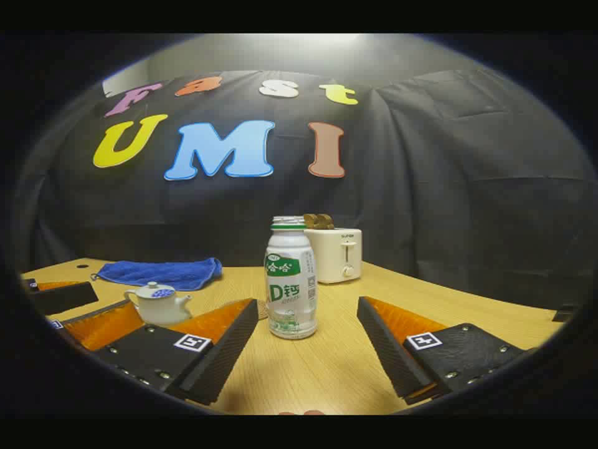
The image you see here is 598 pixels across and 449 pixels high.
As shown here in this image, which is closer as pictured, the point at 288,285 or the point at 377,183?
the point at 288,285

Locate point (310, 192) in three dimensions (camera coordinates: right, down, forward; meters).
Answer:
(0.039, -0.123, 0.630)

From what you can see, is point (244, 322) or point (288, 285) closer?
point (244, 322)

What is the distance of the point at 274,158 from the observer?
578 millimetres

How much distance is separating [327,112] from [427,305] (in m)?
0.796

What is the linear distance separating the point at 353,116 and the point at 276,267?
0.796 m

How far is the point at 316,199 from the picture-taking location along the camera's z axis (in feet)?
2.099

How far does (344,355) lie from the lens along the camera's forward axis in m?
0.171

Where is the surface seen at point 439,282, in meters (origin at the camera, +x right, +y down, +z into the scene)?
(0.556, 0.238, 0.538)

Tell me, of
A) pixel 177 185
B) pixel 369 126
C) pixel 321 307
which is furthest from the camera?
pixel 369 126

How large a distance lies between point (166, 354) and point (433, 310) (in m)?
0.399

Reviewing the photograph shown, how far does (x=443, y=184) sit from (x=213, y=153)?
0.820 meters

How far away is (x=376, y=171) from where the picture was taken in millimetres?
691

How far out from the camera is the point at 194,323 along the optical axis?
0.288 feet

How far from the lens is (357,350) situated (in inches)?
7.08

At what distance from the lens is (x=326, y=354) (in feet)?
0.576

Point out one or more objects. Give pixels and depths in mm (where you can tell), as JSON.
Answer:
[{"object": "white water bottle", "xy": [291, 280]}, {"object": "teapot", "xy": [157, 304]}, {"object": "white toaster", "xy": [337, 252], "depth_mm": 439}]

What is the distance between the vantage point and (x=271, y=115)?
1.824ft
